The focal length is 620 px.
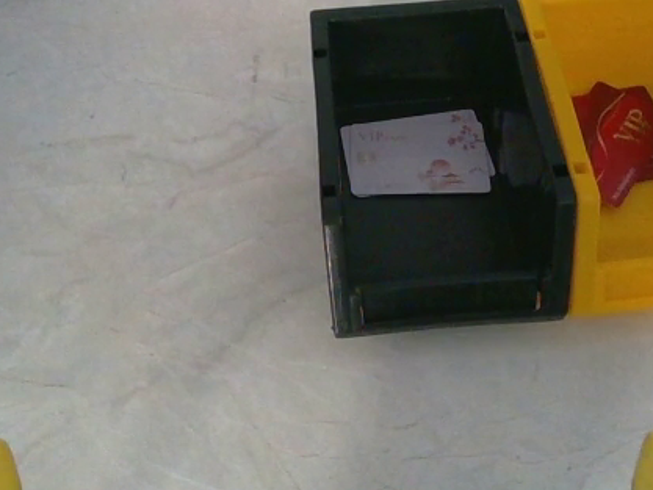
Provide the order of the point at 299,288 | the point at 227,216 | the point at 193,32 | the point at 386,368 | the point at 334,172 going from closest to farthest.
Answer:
the point at 334,172
the point at 386,368
the point at 299,288
the point at 227,216
the point at 193,32

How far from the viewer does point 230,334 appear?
351mm

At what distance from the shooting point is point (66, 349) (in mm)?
352

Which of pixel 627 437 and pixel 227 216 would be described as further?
pixel 227 216

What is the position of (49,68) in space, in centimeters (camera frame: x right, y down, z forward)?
(-20.6, -13.2, 45.2)

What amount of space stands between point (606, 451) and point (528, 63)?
20.5cm

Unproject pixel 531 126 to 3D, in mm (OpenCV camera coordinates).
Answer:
(105, -61, 314)

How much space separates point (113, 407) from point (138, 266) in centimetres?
8.5

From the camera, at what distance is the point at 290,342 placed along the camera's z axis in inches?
13.65

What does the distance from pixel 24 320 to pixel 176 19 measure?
25.0cm

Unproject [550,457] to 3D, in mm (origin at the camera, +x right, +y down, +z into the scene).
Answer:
(114, 108, 313)

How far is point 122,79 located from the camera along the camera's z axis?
1.452ft

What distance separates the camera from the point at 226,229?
38.1 cm

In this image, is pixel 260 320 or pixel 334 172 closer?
pixel 334 172

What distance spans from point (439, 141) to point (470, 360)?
5.60 inches

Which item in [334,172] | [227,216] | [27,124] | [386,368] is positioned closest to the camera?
[334,172]

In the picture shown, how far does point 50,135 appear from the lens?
42.2cm

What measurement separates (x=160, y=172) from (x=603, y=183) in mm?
278

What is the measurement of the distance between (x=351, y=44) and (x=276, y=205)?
0.108 meters

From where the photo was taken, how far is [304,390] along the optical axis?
334 millimetres

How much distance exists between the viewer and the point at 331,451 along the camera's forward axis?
0.320 m

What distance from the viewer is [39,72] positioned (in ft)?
1.475

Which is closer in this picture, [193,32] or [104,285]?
[104,285]
